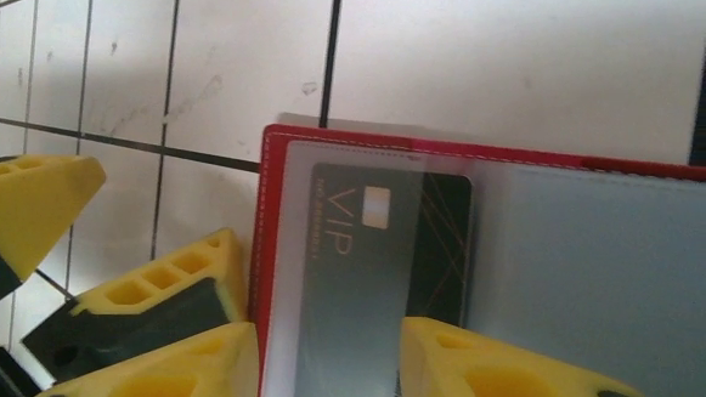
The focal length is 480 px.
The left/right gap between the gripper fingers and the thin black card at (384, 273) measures 1.7 cm to the right.
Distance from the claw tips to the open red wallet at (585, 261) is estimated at 5.9 cm.
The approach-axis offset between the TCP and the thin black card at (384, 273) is 4.0 cm.
